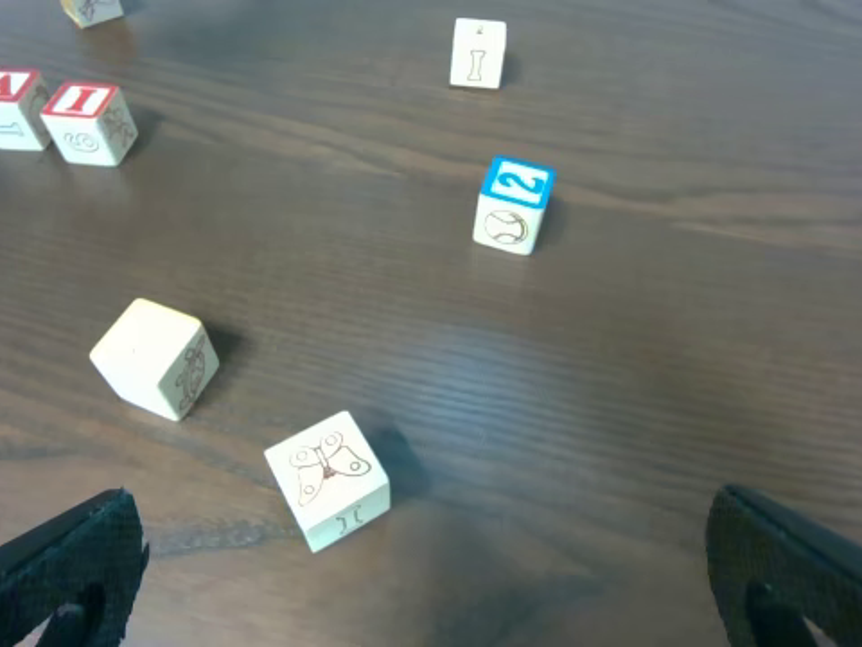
Q: What's the 3D distance the white butterfly block near (325, 477) to the pale yellow block near (155, 356)? [cm]
A: 7.5 centimeters
Q: Check whether the width of the white butterfly block near (325, 477) is under 1 centimeter.
A: No
Q: depth of the pale yellow block near (155, 356)
[cm]
A: 20.2 centimeters
